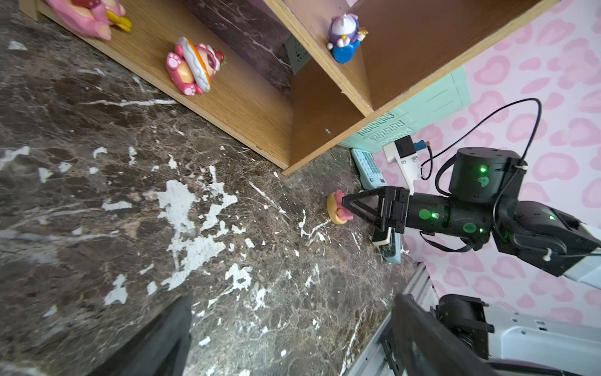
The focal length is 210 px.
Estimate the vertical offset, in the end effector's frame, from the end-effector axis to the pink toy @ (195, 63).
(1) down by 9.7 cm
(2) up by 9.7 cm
(2) up by 9.7 cm
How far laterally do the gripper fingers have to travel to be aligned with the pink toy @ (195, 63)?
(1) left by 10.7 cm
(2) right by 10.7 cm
(1) left by 10.7 cm
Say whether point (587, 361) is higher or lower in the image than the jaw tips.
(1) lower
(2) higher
(1) lower
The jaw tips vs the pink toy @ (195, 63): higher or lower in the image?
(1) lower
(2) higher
(1) lower
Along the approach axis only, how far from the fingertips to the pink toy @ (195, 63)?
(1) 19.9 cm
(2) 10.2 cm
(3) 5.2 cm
(1) 19.9 cm
